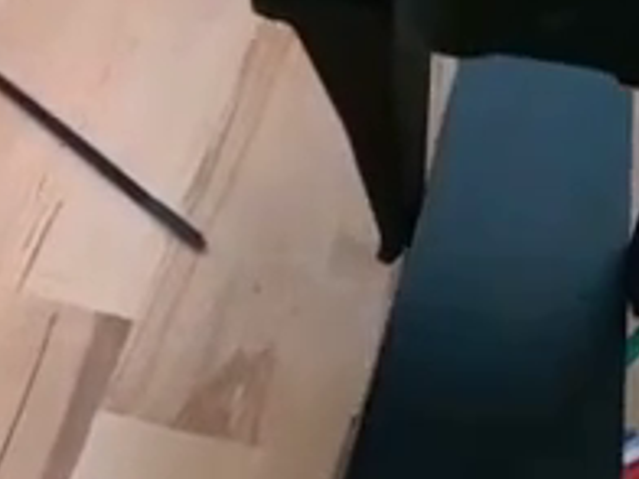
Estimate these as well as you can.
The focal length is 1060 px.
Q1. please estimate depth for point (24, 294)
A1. Maybe 28.4 cm.

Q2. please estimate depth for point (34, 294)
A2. Maybe 28.4 cm.

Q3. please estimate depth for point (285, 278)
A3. Maybe 30.0 cm.

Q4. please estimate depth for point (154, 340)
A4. Maybe 27.8 cm.

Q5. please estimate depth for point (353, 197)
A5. Maybe 32.6 cm.

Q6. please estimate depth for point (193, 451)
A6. Maybe 25.4 cm.

